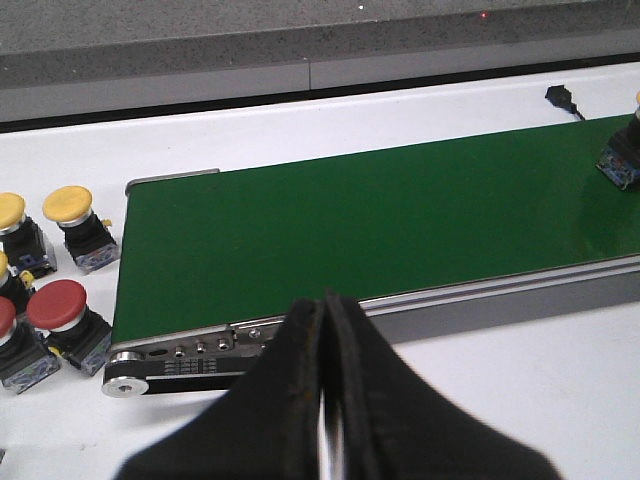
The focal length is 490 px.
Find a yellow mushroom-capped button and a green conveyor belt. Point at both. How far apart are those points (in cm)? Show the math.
Yellow mushroom-capped button: at (67, 204), depth ≈ 39.9 cm
Green conveyor belt: at (223, 247), depth ≈ 37.4 cm
Offset in the image plane ≈ 13.3 cm
Depth offset = 39.9 − 37.4 = 2.5 cm
Total distance = √(offset in the image plane² + depth offset²) = √(13.3² + 2.5²) = 13.5 cm
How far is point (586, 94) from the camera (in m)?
0.612
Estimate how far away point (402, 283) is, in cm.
34.9
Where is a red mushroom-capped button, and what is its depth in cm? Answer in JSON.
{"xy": [58, 302], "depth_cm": 33.7}
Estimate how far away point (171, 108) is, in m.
0.595
